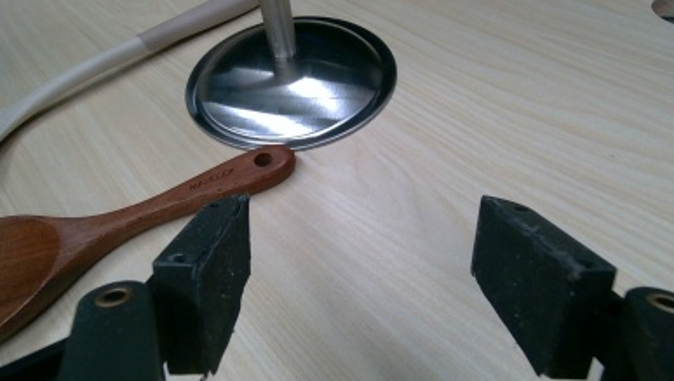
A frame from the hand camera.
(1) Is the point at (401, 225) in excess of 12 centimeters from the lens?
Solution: Yes.
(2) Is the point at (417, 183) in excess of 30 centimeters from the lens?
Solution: No.
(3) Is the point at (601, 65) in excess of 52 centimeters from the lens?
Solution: No.
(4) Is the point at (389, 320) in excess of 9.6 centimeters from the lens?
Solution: Yes.
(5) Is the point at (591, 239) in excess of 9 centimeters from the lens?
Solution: Yes.
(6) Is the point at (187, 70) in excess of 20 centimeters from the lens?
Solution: Yes.
